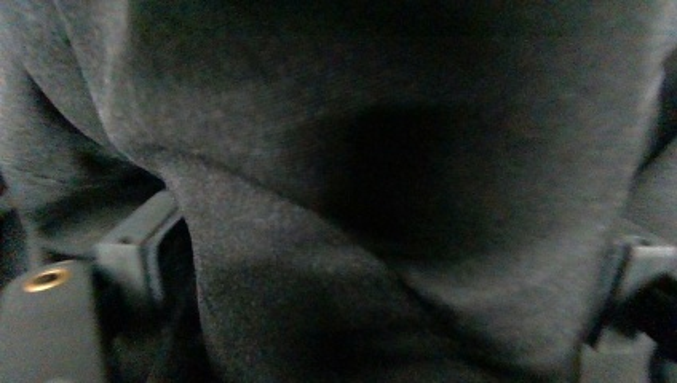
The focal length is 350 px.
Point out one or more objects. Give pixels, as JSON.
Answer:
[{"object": "dark cloth", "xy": [384, 120]}]

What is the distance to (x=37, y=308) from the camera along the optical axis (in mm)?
58

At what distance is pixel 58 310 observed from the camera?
5.8 cm
